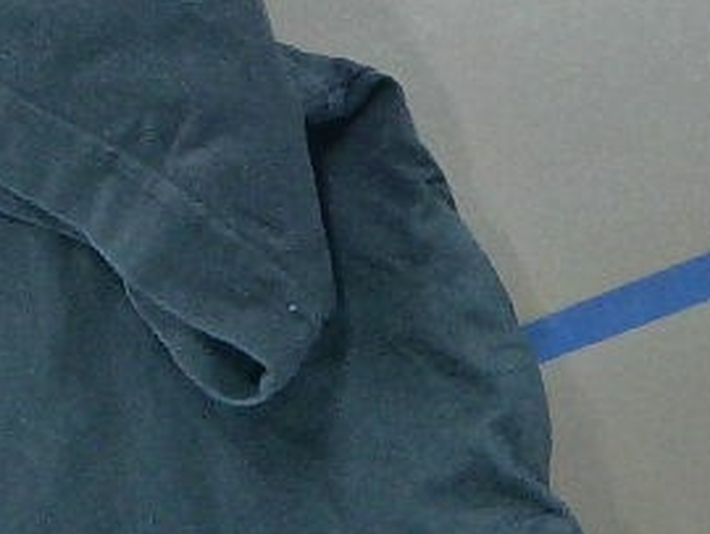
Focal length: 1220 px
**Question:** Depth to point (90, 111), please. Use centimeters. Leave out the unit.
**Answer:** 30.3

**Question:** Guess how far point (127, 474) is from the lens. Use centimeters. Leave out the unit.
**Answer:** 31.6

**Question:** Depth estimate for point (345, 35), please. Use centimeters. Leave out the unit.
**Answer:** 30.8

